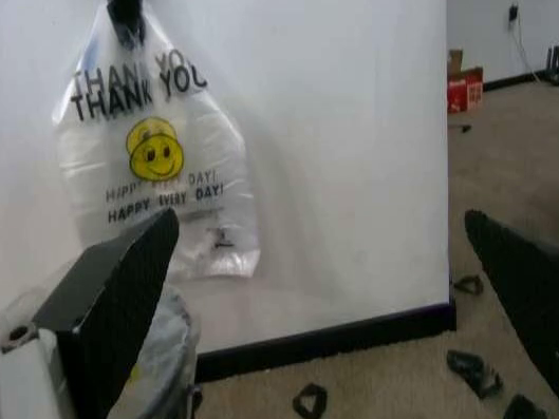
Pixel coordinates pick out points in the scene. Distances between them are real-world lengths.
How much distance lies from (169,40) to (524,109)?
2228 millimetres

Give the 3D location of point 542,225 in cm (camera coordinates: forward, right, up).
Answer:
(98.7, 77.5, -3.5)

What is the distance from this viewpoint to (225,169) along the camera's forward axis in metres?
0.55

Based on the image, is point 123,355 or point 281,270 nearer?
point 123,355

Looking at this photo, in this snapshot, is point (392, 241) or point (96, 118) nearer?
point (96, 118)

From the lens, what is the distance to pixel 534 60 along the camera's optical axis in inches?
98.44

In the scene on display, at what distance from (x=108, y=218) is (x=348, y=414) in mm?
483

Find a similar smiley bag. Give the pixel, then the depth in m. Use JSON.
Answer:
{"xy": [155, 169], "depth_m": 0.589}

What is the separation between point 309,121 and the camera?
0.60 metres

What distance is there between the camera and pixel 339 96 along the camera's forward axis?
588mm

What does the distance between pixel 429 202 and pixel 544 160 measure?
1.09m

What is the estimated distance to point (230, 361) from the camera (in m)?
0.70

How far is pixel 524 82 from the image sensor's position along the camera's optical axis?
2544 millimetres

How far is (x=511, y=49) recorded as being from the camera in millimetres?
2495

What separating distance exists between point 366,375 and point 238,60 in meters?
0.49

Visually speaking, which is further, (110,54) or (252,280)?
(252,280)

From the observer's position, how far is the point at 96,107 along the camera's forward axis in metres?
0.55

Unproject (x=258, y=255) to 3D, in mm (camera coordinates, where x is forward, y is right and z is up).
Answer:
(564, -34, -57)
